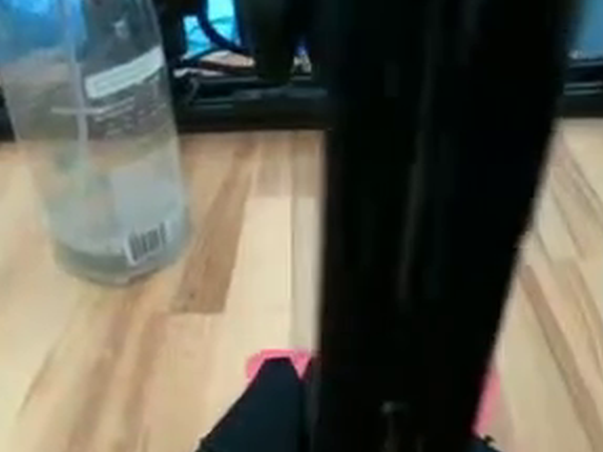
more remote of the point at <97, 444> and the point at <303, 196>	the point at <303, 196>
further back: the point at <246, 137> or the point at <431, 181>	the point at <246, 137>
camera-to-point at <104, 74> distance	32.8 centimetres
